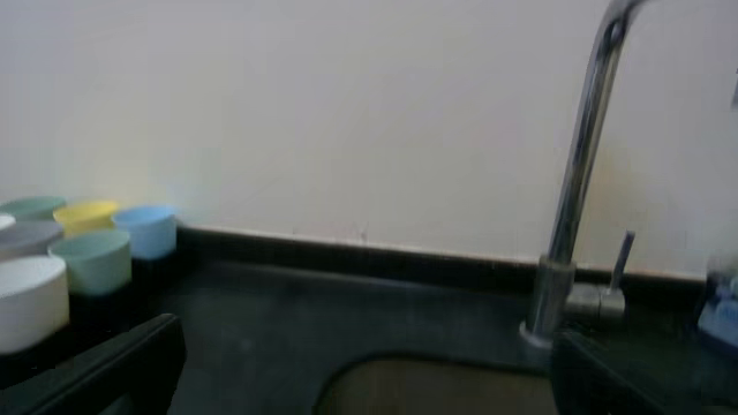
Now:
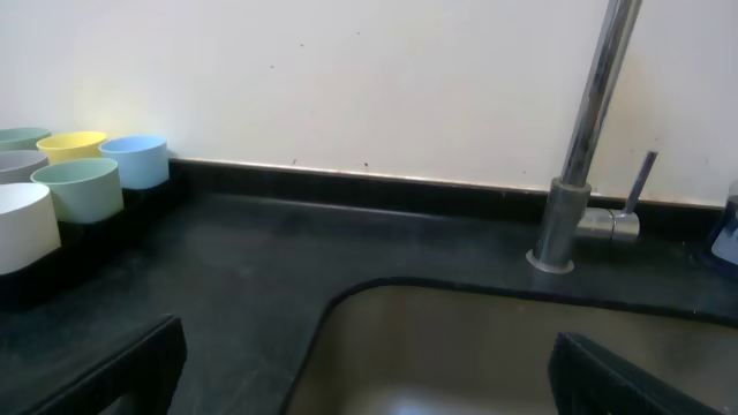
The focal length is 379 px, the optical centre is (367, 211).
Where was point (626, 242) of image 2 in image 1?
[613, 318]
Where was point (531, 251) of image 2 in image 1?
[523, 324]
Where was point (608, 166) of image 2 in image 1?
[593, 239]
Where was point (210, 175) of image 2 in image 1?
[215, 244]
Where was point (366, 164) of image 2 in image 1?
[363, 234]
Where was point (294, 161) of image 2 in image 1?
[296, 232]
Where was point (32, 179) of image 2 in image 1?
[49, 252]
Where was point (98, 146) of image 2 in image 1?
[110, 217]
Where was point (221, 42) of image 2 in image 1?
[233, 124]
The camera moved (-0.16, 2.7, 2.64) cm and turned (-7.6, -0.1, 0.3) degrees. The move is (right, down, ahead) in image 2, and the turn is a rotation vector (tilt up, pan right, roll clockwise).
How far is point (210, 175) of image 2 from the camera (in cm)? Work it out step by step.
Same point in image 1: (215, 244)
Lens distortion: small
Without the rotation = (215, 244) rotated by (7.6, 0.1, -0.3) degrees = (216, 194)
Shift in y = 194 - 175 = 19 px
Pixels from centre = 194 - 211 = -17 px
Depth = (focal length · move down - pixels from centre · move ahead) / shift = (379 · 2.7 - (-17) · 2.64) / 19 = (1023.3 - (-44.88)) / 19 = 1068.18 / 19 = 56.2 cm
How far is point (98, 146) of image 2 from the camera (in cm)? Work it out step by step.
Same point in image 1: (110, 217)
Lens distortion: small
Without the rotation = (110, 217) rotated by (7.6, 0.1, -0.3) degrees = (109, 168)
Shift in y = 168 - 146 = 22 px
Pixels from centre = 168 - 211 = -43 px
Depth = (focal length · move down - pixels from centre · move ahead) / shift = (379 · 2.7 - (-43) · 2.64) / 22 = (1023.3 - (-113.52)) / 22 = 1136.82 / 22 = 51.7 cm
